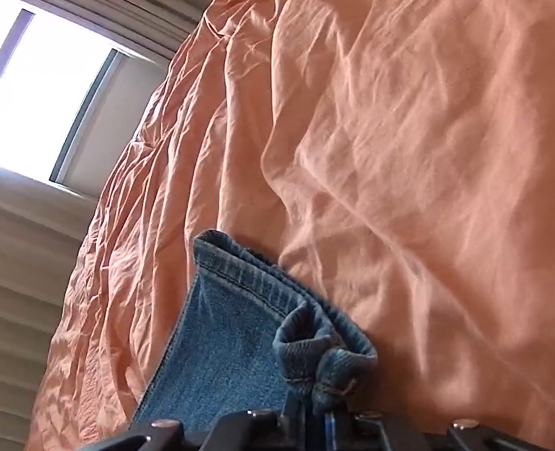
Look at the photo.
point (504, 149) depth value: 129 millimetres
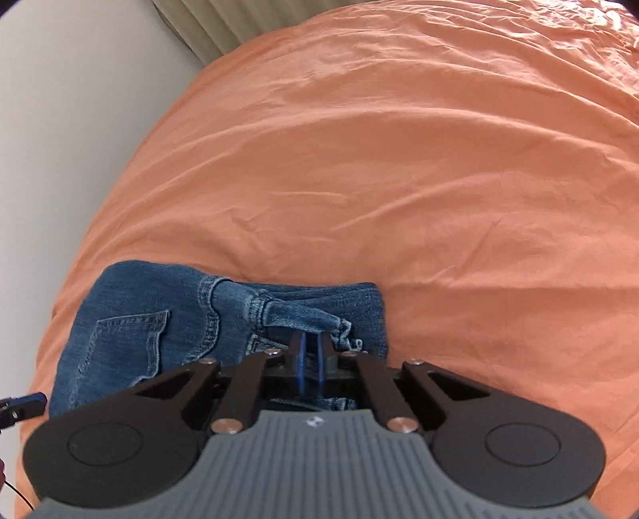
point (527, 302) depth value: 131 millimetres
